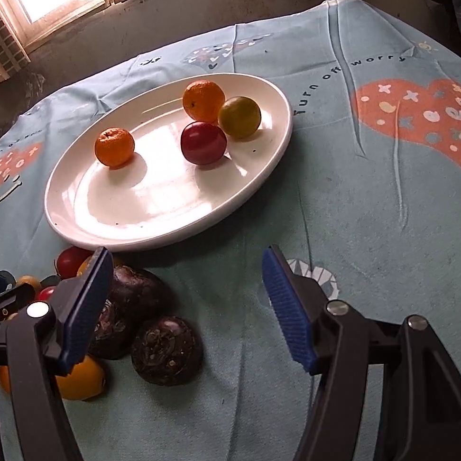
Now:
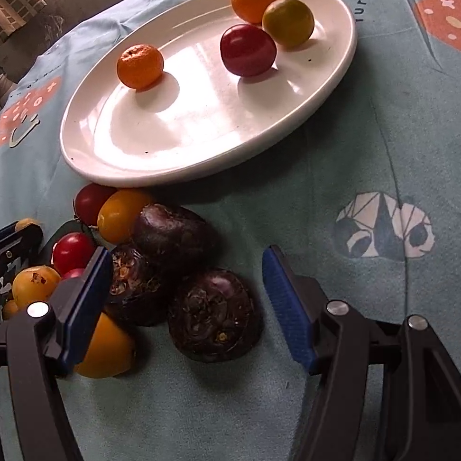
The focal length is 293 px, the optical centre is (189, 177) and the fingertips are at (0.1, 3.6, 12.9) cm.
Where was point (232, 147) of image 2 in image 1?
[185, 224]
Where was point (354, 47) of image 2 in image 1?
[287, 141]
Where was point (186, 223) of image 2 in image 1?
[146, 280]
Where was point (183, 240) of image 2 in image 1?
[144, 293]
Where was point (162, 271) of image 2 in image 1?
[127, 316]
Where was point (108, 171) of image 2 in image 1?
[85, 237]
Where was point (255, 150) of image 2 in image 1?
[203, 226]
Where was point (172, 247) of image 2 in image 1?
[135, 297]
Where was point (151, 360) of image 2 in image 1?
[116, 387]
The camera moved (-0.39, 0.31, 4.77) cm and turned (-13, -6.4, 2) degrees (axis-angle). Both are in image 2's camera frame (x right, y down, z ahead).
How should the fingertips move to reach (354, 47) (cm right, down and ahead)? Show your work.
In image 1: (287, 141)
Lens distortion: too large to triangulate
Estimated depth ≈ 13.4 cm
Right of the camera ≈ 9.3 cm
Down from the camera ≈ -7.3 cm
From the fingertips = (right, down, depth) - fingertips = (9.3, -7.3, 13.4) - (0.1, 3.6, 12.9) = (9.2, -10.9, 0.5) cm
Would the fingertips close on that exact spot? no
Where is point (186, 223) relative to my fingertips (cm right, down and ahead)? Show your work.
In image 1: (146, 280)
Lens distortion: too large to triangulate
Estimated depth ≈ 13.0 cm
Right of the camera = (x - centre x) × depth / focal length = (186 - 189) × 13.0 / 293 = -0.1 cm
Down from the camera = (y - centre y) × depth / focal length = (223 - 177) × 13.0 / 293 = 2.0 cm
From the fingertips = (right, down, depth) - fingertips = (-0.1, 2.0, 13.0) - (0.1, 3.6, 12.9) = (-0.2, -1.6, 0.1) cm
Would the fingertips close on that exact spot? maybe
